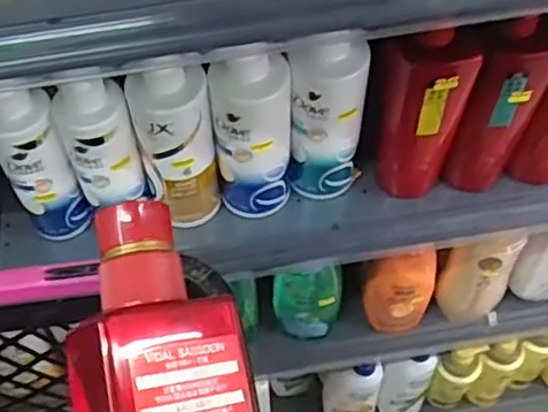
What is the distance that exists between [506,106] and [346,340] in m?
0.505

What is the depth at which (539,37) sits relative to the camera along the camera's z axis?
2.026 feet

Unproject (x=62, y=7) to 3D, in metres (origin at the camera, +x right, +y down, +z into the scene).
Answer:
(-0.154, -0.144, 0.502)

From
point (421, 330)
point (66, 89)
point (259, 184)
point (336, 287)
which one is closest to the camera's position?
point (66, 89)

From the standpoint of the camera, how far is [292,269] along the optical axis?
0.907m

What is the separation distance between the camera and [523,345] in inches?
46.11

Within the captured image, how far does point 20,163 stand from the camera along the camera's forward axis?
25.13 inches

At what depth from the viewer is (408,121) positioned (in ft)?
2.241

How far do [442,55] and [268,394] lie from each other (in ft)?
2.567

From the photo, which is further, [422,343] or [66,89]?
[422,343]

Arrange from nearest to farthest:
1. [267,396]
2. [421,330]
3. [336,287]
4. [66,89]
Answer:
[66,89], [336,287], [421,330], [267,396]

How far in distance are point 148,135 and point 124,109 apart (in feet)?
0.106

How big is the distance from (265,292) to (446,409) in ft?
1.801

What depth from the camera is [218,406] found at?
264 mm

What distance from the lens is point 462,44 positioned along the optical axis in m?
0.621

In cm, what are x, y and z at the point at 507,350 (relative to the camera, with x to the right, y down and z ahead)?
(37.6, 23.3, 115.0)

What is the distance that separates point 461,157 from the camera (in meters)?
0.747

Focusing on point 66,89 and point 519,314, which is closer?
point 66,89

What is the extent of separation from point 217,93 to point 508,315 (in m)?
0.665

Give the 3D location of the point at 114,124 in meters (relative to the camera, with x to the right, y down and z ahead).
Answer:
(-0.143, -0.072, 0.620)

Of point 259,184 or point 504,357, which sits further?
point 504,357

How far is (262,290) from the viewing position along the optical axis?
0.954 meters

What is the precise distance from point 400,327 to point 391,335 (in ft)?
0.129
